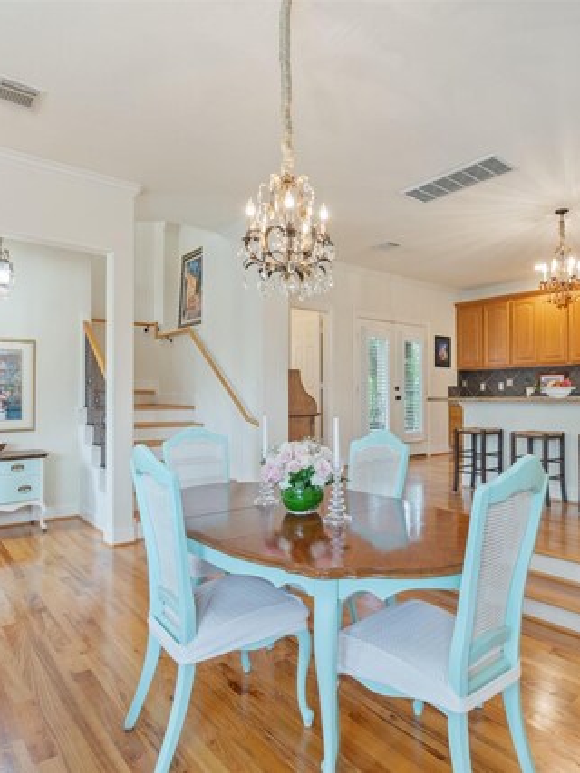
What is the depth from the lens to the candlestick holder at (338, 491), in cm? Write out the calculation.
Edges: (340, 467), (340, 525)
Actual span across the line of sight ≈ 23.2 cm
Span in pixels = 525 − 467 = 58 px
Focal length ≈ 510 px
Depth = focal length × actual span ÷ span in pixels = 510 × 23.2 ÷ 58 = 204.0 cm
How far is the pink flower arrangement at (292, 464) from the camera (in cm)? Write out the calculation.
Edges: (261, 464), (332, 464)
Actual span across the line of sight ≈ 28.1 cm
Span in pixels = 332 − 261 = 71 px
Depth = focal length × actual span ÷ span in pixels = 510 × 28.1 ÷ 71 = 201.8 cm
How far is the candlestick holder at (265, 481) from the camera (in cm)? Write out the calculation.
Edges: (266, 455), (257, 505)
Actual span across the line of sight ≈ 23.6 cm
Span in pixels = √((266 − 257)² + (505 − 455)²) = 51 px
Depth = focal length × actual span ÷ span in pixels = 510 × 23.6 ÷ 51 = 236.0 cm
